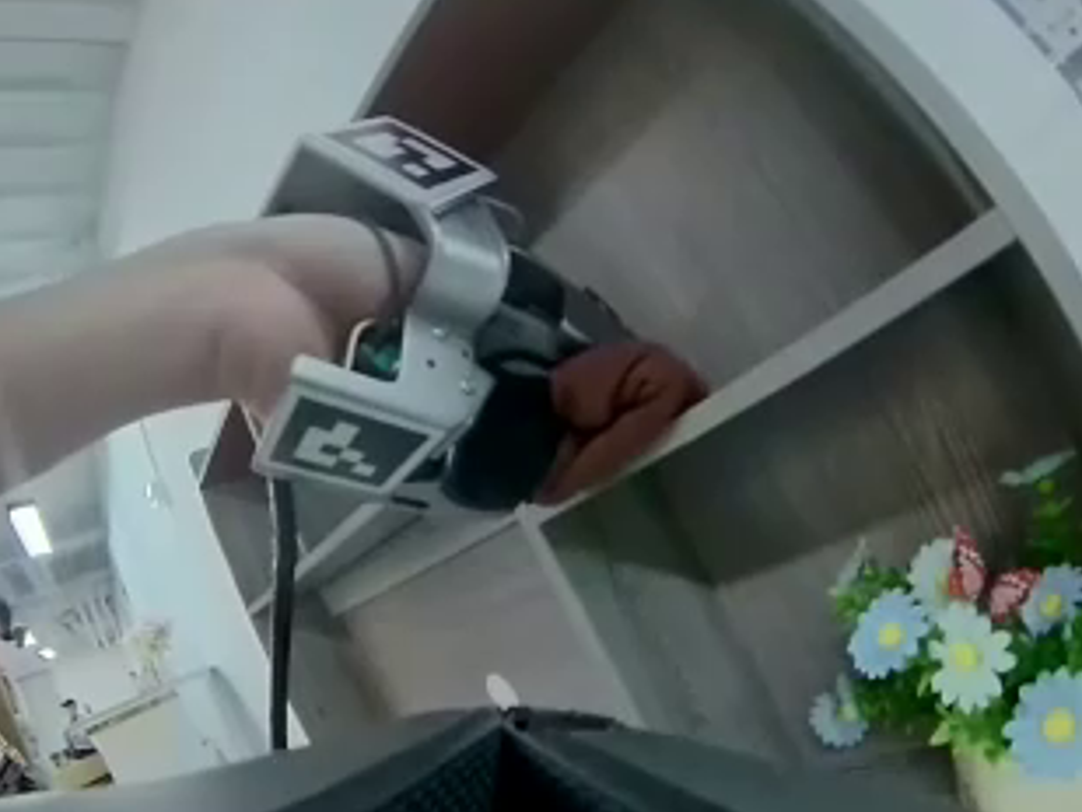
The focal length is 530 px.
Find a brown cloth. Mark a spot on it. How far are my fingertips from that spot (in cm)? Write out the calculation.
Where the fingertips would meet: at (471, 694), depth ≈ 10.7 cm
Brown cloth: at (621, 397), depth ≈ 21.3 cm
Ahead = object depth − fingertip depth = 21.3 − 10.7 = 10.6 cm
Right of the fingertips ≈ 5.5 cm
Down from the fingertips ≈ -7.3 cm
Straight-line distance = √(ahead² + right² + down²) = √(10.6² + 5.5² + (-7.3)²) = 14.0 cm
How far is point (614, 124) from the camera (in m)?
0.344
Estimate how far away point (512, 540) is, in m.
0.503
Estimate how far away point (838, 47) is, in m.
0.235
